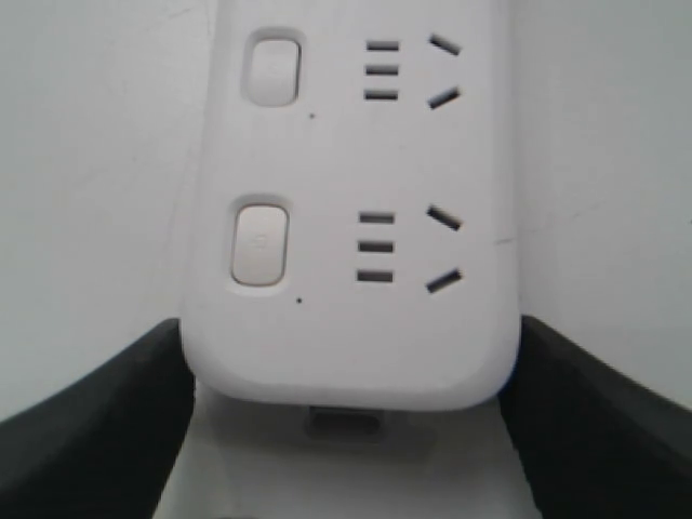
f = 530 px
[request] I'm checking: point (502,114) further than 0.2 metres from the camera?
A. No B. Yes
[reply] A. No
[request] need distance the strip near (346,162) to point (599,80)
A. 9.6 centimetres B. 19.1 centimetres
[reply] A. 9.6 centimetres
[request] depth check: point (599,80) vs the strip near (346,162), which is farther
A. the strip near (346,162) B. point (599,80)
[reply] B. point (599,80)
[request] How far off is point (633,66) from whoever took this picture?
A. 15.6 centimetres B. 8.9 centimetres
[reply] A. 15.6 centimetres
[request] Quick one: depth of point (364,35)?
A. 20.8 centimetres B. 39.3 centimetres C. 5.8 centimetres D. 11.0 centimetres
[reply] D. 11.0 centimetres
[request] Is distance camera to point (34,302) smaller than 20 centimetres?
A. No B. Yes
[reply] B. Yes
